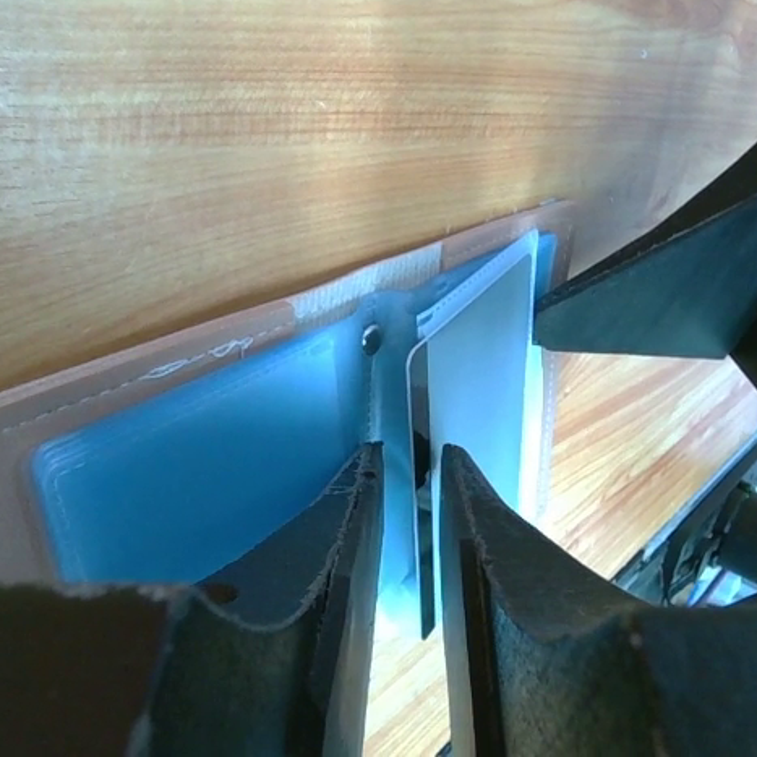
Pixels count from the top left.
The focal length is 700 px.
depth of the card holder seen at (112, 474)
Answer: About 10.6 cm from the camera.
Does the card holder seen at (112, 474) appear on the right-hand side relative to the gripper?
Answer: No.
